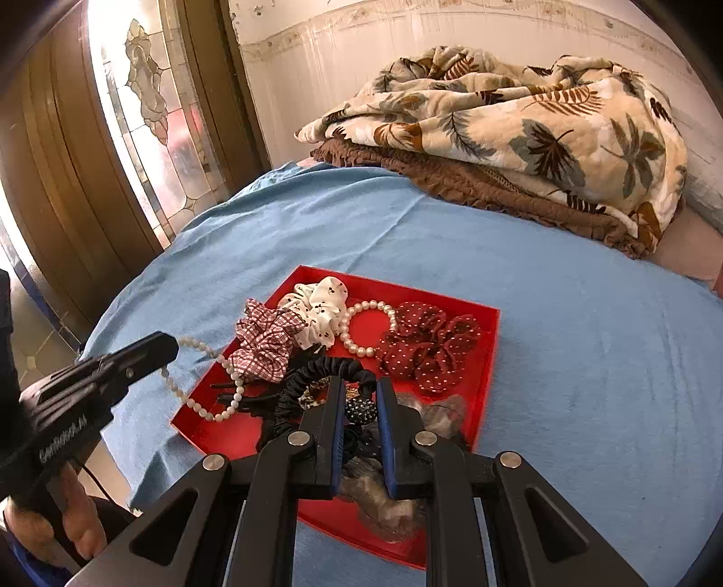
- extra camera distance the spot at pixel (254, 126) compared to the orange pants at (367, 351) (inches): Orange pants not found.
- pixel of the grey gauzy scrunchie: (434, 413)
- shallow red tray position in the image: (493, 334)
